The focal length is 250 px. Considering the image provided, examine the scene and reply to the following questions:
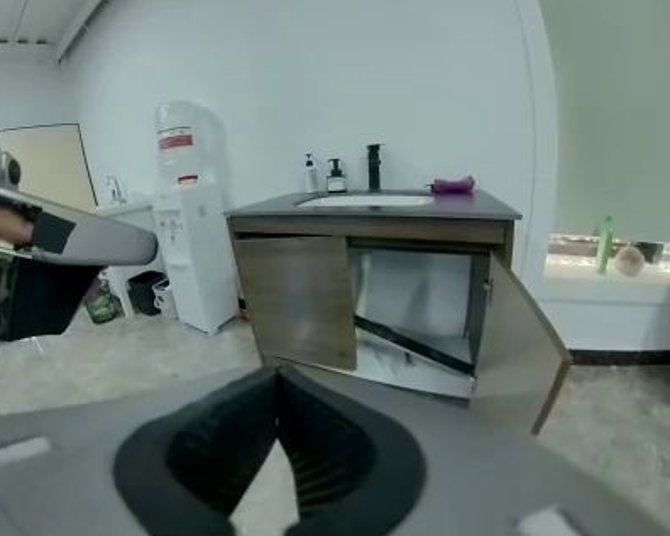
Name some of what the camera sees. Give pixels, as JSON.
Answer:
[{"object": "sink", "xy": [366, 202]}]

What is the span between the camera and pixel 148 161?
4.604 feet

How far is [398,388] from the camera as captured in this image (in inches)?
30.59

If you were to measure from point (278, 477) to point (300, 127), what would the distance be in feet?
4.142

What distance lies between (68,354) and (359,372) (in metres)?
1.652

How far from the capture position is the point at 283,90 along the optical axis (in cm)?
94.8

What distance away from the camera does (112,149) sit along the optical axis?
153.0cm

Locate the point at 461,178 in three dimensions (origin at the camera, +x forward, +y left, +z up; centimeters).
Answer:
(88.6, -47.0, 31.4)

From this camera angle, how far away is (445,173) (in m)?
0.896

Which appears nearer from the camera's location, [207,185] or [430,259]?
[430,259]

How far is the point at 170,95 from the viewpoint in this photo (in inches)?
44.77

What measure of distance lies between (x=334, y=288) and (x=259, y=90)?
970 mm

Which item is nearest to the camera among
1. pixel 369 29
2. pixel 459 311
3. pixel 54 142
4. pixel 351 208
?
pixel 351 208

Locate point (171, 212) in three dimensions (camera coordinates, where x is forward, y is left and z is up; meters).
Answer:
(1.101, 0.821, 0.276)

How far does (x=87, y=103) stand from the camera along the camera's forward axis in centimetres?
146.7

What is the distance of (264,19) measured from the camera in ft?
2.705

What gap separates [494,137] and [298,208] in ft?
2.428

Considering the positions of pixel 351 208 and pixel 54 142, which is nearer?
pixel 351 208
